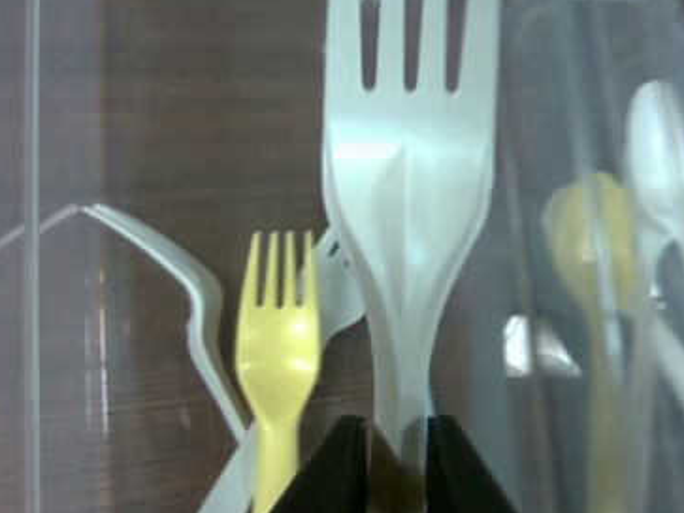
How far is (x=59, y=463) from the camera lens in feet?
0.659

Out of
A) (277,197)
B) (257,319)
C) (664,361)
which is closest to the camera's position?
(257,319)

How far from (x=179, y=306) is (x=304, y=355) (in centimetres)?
4.9

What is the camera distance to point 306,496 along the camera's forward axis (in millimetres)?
69

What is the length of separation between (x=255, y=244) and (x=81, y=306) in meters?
0.059

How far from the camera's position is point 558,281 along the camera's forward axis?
0.240 m

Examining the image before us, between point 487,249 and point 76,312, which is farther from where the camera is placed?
point 487,249

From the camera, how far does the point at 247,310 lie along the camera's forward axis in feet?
0.654

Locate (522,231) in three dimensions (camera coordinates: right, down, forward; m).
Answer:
(0.075, -0.010, 0.245)

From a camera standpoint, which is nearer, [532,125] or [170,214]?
[170,214]

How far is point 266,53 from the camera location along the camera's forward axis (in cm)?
23.3

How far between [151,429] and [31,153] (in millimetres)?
99

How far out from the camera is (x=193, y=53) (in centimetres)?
22.7

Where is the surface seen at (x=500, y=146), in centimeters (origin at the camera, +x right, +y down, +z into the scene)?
(6.6, -4.6, 24.8)

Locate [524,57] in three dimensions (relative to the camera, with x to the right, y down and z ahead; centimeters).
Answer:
(8.0, -8.7, 25.7)

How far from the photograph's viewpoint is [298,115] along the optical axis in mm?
232

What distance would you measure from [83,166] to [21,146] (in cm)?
2.0

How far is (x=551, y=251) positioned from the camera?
23.7 centimetres

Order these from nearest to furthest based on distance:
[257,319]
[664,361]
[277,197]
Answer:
1. [257,319]
2. [277,197]
3. [664,361]

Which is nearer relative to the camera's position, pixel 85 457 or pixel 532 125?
pixel 85 457

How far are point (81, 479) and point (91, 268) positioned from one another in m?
0.066

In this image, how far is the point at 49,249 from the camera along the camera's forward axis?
209 millimetres

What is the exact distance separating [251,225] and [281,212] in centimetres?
1.2
